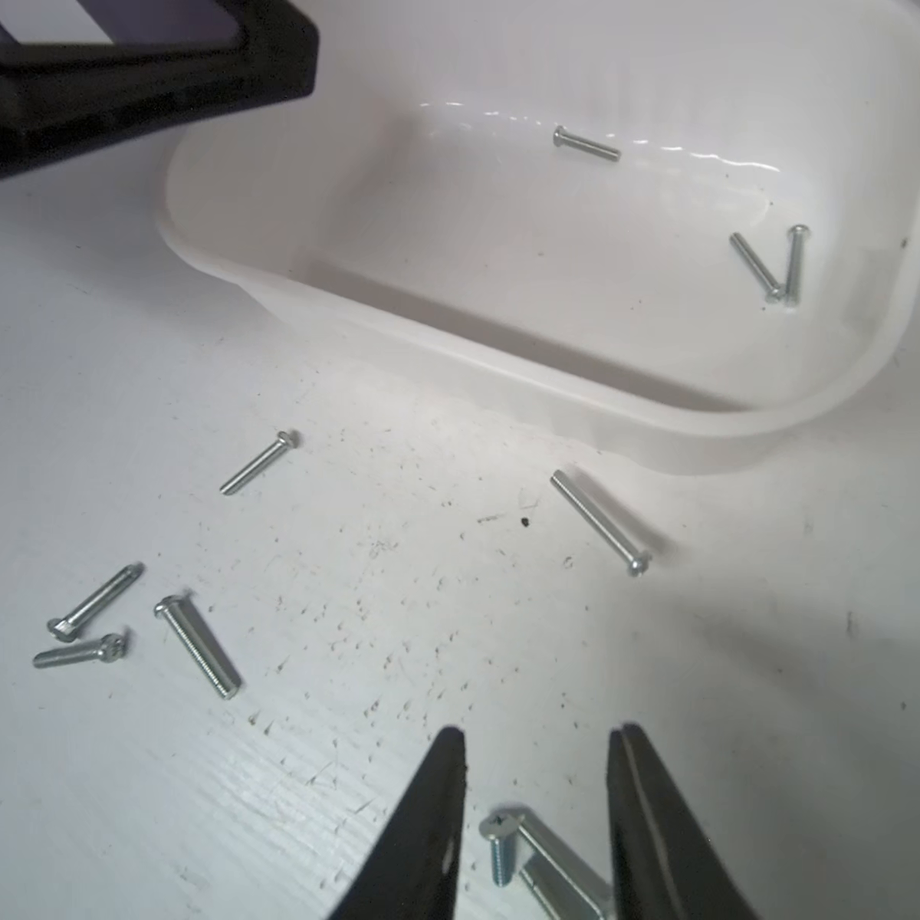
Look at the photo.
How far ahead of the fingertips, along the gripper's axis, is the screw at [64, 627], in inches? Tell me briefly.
Estimated 3.2 inches.
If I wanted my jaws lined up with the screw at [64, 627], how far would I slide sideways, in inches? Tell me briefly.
About 7.0 inches left.
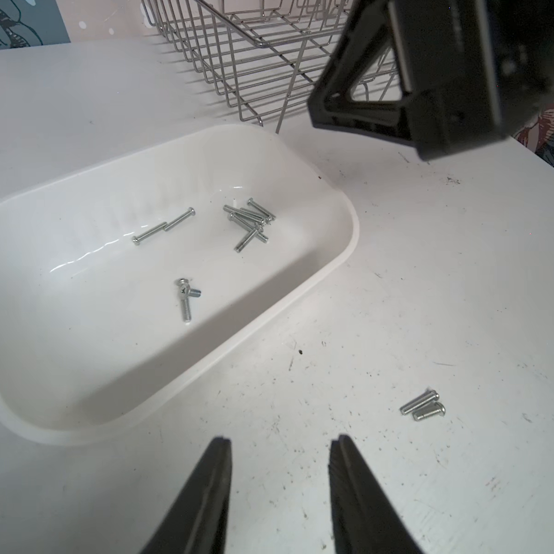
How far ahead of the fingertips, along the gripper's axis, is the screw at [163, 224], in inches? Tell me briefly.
Estimated 8.2 inches.
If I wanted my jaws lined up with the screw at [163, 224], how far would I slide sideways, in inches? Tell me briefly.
About 4.3 inches left.
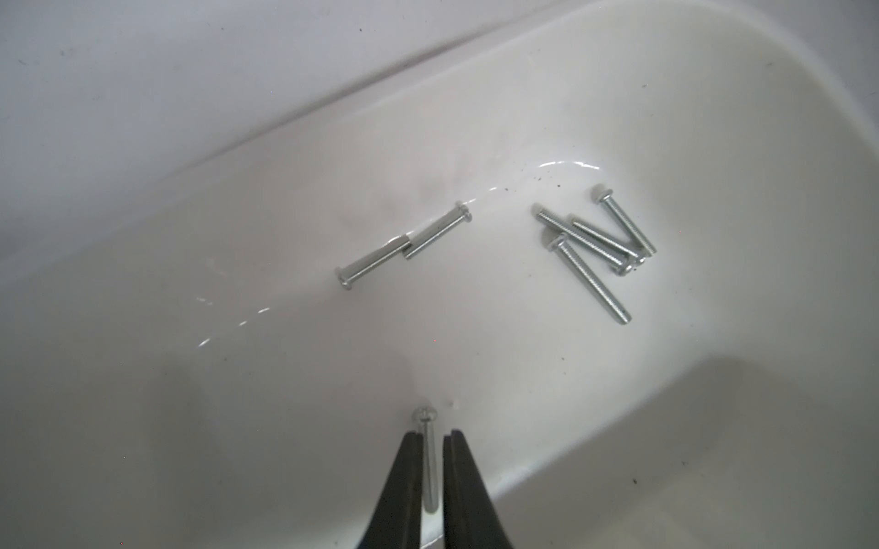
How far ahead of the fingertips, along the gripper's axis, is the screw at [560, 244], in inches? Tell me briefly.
Estimated 2.4 inches.
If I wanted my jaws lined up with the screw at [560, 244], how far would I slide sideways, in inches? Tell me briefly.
About 2.1 inches right.
